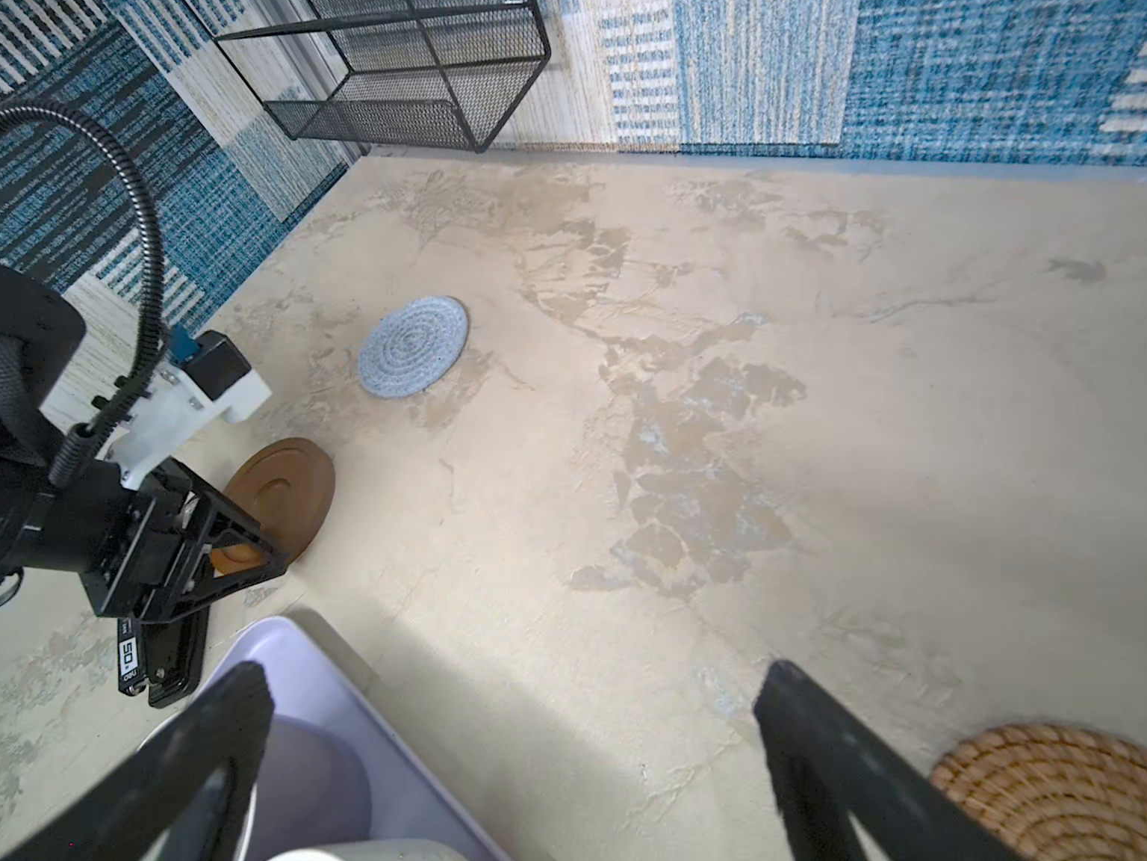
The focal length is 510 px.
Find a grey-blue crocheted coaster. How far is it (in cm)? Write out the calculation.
Location: (411, 350)
Endpoints: (359, 376), (467, 319)
Span in pixels = √((467 - 359)² + (376 - 319)²) = 122 px
Real span ≈ 10.5 cm
Depth = focal length × real span / span in pixels = 510 × 10.5 / 122 = 43.9 cm
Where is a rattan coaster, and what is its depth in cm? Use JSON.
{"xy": [1072, 796], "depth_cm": 17.5}
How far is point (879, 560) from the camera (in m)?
0.23
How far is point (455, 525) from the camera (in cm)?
33.1
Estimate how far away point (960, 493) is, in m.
0.24
